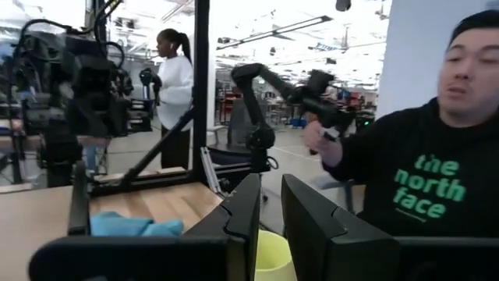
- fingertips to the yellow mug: 0.254 m
